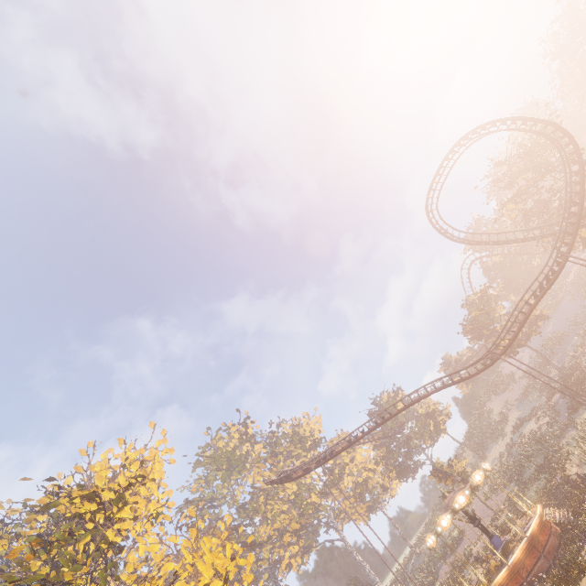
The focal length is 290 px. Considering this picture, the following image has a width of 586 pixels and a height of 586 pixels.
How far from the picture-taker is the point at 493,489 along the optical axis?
38469mm

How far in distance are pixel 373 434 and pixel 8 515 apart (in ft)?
165

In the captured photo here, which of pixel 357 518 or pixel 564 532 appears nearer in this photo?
pixel 564 532

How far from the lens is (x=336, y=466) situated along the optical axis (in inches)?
2259

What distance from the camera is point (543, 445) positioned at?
33.3 metres

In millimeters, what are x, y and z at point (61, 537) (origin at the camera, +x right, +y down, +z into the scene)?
(-10591, 11220, 13422)

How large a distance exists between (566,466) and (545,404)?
20.5 m

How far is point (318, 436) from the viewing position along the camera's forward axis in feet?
209

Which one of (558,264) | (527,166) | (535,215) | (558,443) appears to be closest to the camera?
(558,264)

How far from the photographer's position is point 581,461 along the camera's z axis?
2281 cm

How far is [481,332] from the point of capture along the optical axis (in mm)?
47406

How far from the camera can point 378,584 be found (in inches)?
1793

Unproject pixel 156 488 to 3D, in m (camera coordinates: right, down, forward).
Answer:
(-8.22, 11.74, 17.59)

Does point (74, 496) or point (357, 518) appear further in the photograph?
point (357, 518)

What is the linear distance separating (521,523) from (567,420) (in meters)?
19.5

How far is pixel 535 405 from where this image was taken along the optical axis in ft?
148

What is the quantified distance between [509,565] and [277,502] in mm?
42187

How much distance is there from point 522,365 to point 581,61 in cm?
5454

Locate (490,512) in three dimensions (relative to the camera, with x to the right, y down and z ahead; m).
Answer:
(24.29, 26.99, 36.06)

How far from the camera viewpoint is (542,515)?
19734 millimetres

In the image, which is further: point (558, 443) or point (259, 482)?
point (259, 482)

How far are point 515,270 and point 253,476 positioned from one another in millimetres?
73156

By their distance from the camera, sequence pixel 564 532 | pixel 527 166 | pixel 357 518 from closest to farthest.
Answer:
pixel 564 532, pixel 527 166, pixel 357 518
